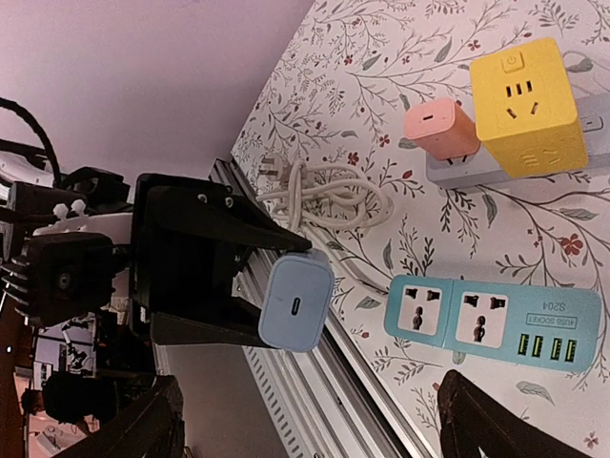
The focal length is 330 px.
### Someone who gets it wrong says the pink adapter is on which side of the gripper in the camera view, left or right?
left

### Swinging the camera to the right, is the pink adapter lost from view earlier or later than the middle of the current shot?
later

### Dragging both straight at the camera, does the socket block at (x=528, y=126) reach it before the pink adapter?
yes

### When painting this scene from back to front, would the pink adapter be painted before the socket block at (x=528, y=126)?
yes

